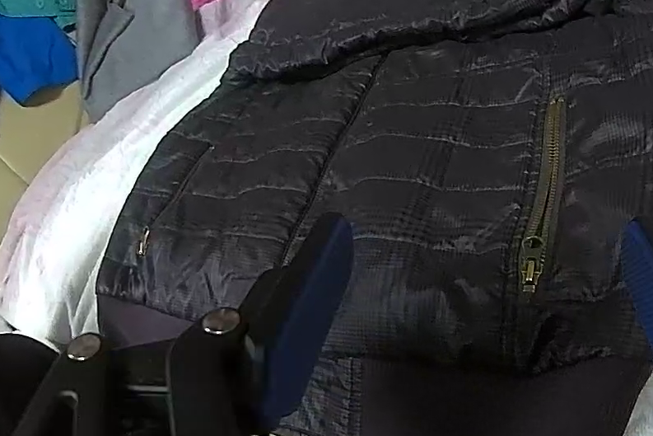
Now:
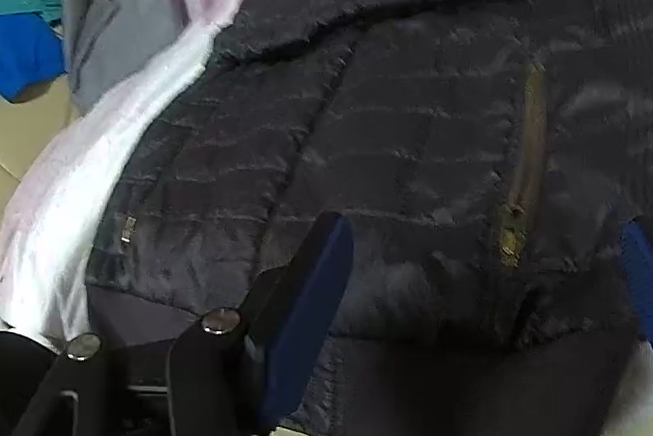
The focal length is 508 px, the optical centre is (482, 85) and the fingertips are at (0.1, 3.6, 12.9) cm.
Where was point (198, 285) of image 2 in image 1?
[215, 301]
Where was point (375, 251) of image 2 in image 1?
[396, 276]
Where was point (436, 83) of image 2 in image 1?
[457, 112]
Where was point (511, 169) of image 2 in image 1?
[531, 200]
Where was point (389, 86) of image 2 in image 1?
[409, 113]
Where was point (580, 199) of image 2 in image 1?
[599, 232]
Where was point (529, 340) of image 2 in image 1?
[546, 365]
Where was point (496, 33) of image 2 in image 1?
[517, 65]
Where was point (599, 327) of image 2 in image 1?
[615, 355]
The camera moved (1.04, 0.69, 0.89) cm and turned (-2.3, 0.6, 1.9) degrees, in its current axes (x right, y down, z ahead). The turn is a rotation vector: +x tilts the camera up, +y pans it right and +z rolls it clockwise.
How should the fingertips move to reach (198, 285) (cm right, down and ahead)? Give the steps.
Match in image 1: (215, 301)
Lens distortion: too large to triangulate
Depth by eye ≈ 28.5 cm
Right of the camera ≈ -19.2 cm
Down from the camera ≈ 13.5 cm
Offset = (right, down, depth) − fingertips = (-19.2, 13.5, 28.5) − (0.1, 3.6, 12.9) = (-19.3, 9.9, 15.6) cm
Would the fingertips close on that exact spot? no
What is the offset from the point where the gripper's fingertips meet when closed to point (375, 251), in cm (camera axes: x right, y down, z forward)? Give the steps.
Match in image 1: (396, 276)
Lens distortion: small
With the camera's turn undone = (396, 276) rotated by (2.3, -0.6, -1.9) degrees = (398, 256)
Disparity in x = 398 − 375 = 23 px
Pixels from centre = 398 − 482 = -84 px
Depth = (focal length × move right − pixels from centre × move ahead) ÷ disparity = (508 × 1.04 − (-84) × 0.89) ÷ 23 = (528.32 − (-74.76)) ÷ 23 = 603.08 ÷ 23 = 26.2 cm
Right of the camera ≈ -5.9 cm
Down from the camera ≈ 9.0 cm
Offset = (right, down, depth) − fingertips = (-5.9, 9.0, 26.2) − (0.1, 3.6, 12.9) = (-6.0, 5.4, 13.3) cm
Would the fingertips close on that exact spot? no
